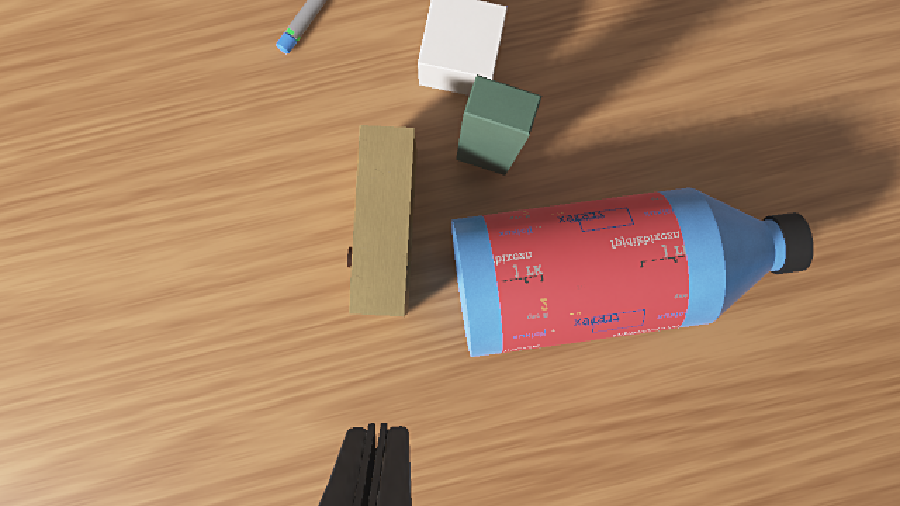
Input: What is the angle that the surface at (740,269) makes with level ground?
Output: 37°
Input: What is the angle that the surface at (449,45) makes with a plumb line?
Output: 90°
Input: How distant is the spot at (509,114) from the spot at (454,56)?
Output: 8.3 cm
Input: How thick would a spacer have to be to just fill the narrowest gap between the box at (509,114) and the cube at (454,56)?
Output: 2.0 cm
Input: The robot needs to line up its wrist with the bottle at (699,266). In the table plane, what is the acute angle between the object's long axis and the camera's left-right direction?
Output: 8°
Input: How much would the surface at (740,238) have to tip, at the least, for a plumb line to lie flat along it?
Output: 56°
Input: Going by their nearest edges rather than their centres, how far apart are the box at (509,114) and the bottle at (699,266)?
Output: 2.3 cm
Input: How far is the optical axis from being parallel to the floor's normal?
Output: 4°
